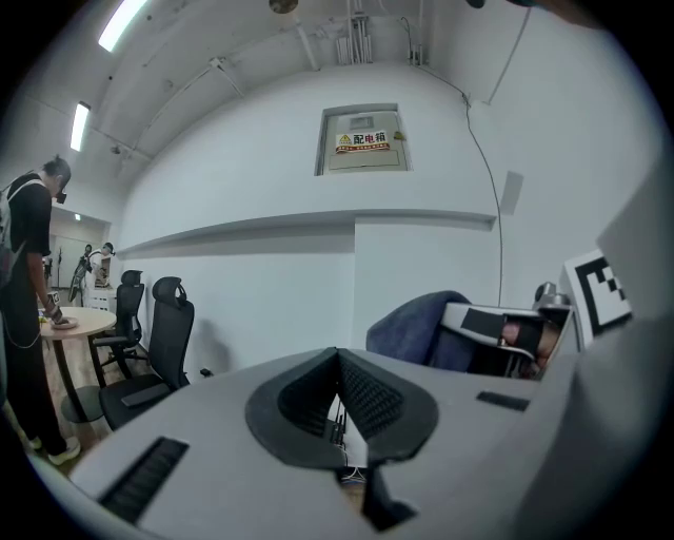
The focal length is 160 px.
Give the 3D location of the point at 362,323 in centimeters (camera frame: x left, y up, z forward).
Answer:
(-11.0, -22.8, 65.3)

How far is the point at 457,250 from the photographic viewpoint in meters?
0.603

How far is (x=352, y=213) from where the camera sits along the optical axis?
68.5 centimetres

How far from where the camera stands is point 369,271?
0.666 metres

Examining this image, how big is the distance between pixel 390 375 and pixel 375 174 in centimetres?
76.6

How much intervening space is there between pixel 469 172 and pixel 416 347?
2.928 ft

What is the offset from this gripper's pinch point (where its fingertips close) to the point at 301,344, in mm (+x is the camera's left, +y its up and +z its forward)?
(200, -355, 701)

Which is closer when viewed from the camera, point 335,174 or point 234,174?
point 335,174

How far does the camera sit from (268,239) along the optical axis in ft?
2.945

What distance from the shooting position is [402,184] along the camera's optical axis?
2.035 feet

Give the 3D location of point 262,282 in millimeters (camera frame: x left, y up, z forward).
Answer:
(435, -73, 882)

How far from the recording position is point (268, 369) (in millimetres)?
74

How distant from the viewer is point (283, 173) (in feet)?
2.417

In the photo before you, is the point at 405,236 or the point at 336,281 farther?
the point at 336,281

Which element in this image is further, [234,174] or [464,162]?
[234,174]

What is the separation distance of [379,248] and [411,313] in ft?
1.752

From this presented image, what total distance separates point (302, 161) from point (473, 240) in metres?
0.917

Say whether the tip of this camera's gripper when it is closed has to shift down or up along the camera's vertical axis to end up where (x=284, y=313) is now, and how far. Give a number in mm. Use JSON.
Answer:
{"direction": "down", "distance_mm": 191}

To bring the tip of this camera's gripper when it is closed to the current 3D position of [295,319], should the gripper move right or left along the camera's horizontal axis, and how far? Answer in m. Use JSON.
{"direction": "left", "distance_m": 0.233}

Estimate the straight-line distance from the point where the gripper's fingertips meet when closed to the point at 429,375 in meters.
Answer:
0.059

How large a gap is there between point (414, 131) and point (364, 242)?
67.8cm

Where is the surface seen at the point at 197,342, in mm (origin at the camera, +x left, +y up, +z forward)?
(1115, -582, 965)

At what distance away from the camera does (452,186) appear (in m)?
0.578

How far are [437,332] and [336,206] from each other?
0.635m

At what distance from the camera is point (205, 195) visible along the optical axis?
0.854m
